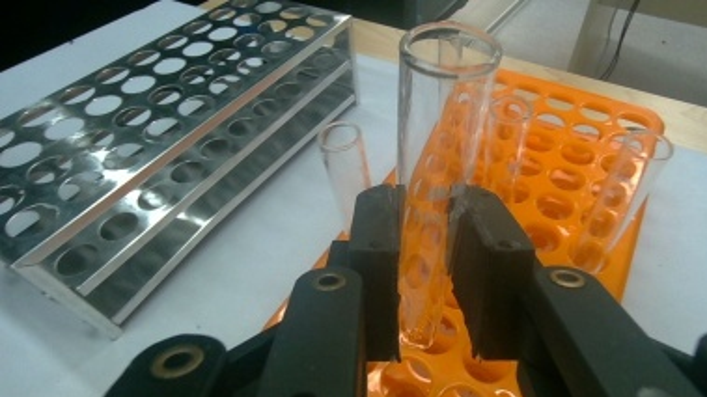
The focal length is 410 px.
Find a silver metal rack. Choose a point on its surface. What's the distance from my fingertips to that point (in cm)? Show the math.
Where the fingertips would meet: pixel (426, 254), depth ≈ 11.2 cm
Silver metal rack: pixel (144, 150), depth ≈ 19.9 cm
Ahead = object depth − fingertip depth = 19.9 − 11.2 = 8.7 cm
Right of the fingertips ≈ -13.2 cm
Down from the fingertips ≈ -4.5 cm
Straight-line distance = √(ahead² + right² + down²) = √(8.7² + (-13.2)² + (-4.5)²) = 16.4 cm
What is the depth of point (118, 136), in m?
0.205
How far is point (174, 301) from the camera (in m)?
0.227
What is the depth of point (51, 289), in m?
0.175
